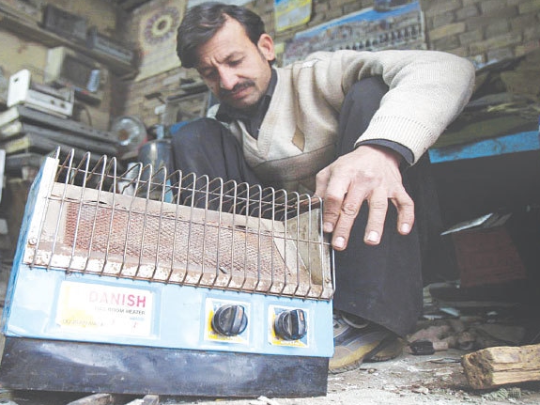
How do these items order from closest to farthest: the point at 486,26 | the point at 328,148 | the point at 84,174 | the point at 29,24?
the point at 84,174, the point at 328,148, the point at 486,26, the point at 29,24

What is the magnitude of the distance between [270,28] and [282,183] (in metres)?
3.32

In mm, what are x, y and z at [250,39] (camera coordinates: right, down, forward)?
(-87, -704, 1995)

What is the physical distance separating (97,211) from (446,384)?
2.74ft

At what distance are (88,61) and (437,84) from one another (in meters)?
5.05

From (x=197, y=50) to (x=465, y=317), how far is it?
5.41ft

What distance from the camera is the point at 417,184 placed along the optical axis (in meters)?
1.44

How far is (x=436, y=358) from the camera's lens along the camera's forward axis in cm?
138

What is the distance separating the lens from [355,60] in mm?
1592

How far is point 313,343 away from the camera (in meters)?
0.93

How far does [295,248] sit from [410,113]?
449mm

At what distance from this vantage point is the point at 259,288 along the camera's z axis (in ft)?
2.96

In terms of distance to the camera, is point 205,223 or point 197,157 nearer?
point 205,223

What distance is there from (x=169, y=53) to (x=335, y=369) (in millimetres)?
5050

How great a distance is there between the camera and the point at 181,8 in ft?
18.1

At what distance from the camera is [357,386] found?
41.3 inches

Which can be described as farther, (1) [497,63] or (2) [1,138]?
(2) [1,138]

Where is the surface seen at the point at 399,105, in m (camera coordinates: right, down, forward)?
(0.33, -0.24, 1.17)

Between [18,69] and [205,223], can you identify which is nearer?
[205,223]

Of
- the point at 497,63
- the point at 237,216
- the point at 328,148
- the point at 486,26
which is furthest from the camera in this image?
the point at 486,26

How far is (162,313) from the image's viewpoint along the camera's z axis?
822 millimetres

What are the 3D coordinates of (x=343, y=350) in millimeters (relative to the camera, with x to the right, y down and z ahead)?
(189, 383, 1200)

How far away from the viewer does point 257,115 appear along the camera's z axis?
1.92m
